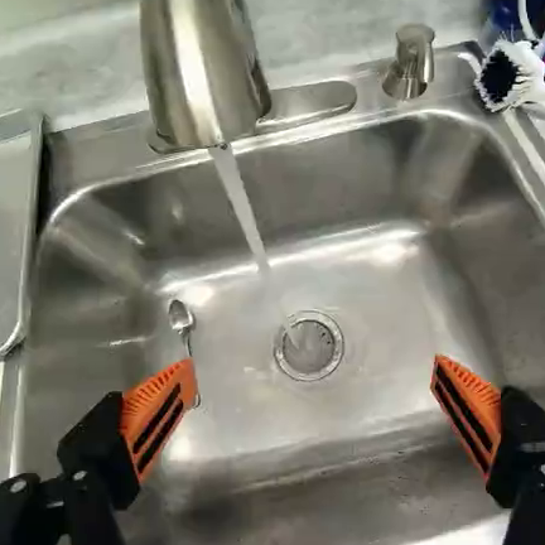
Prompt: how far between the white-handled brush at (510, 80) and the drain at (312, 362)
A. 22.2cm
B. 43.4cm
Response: B.

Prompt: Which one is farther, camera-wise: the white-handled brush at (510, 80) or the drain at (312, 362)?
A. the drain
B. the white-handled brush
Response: A.

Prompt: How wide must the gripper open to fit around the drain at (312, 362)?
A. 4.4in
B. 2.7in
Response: A.

